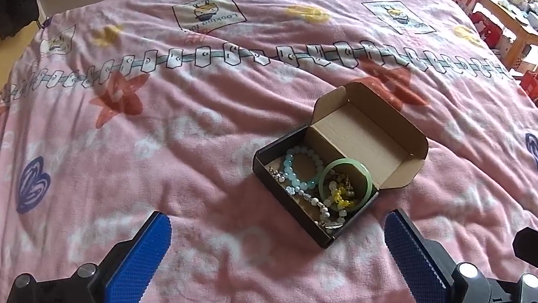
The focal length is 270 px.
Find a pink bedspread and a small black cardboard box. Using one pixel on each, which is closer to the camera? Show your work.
Pink bedspread: pixel (142, 102), depth: about 45.1 cm
Small black cardboard box: pixel (353, 124), depth: about 40.9 cm
Depths: 40.9 < 45.1
Closer to the camera: small black cardboard box
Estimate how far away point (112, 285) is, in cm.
6.5
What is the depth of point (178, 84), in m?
0.475
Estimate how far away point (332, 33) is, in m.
0.549
